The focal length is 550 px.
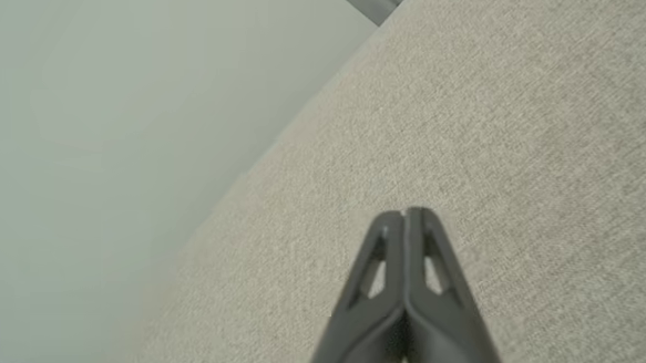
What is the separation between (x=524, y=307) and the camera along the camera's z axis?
0.177 meters

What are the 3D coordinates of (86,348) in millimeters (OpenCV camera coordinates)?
(-460, 328, 1126)

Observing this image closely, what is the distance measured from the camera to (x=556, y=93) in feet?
0.686

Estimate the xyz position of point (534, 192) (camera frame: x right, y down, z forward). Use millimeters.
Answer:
(78, 4, 194)

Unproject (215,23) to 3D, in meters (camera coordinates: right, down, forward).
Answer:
(-0.140, -0.209, 0.741)

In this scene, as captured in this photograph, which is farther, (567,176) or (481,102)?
(481,102)

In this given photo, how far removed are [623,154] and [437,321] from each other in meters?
0.132

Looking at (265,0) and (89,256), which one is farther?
(89,256)

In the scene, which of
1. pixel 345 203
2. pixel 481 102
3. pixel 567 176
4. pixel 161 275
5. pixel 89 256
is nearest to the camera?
pixel 567 176

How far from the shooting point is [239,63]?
77.5 centimetres

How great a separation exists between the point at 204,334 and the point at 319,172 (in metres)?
0.137

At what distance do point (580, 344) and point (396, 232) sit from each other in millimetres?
96

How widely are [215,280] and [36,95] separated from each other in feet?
1.735

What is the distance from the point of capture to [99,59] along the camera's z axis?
765 mm

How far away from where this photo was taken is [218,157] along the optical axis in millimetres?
867

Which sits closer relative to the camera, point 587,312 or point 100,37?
point 587,312

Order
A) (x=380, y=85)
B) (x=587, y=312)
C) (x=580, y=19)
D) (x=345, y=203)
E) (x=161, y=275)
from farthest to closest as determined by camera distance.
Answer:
1. (x=161, y=275)
2. (x=380, y=85)
3. (x=345, y=203)
4. (x=580, y=19)
5. (x=587, y=312)

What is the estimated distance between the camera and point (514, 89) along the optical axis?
231 mm

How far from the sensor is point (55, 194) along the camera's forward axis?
35.27 inches

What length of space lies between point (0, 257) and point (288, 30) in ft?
2.066

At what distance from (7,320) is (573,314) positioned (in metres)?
1.132

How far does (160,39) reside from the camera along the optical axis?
752 millimetres

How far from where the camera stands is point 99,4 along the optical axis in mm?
722
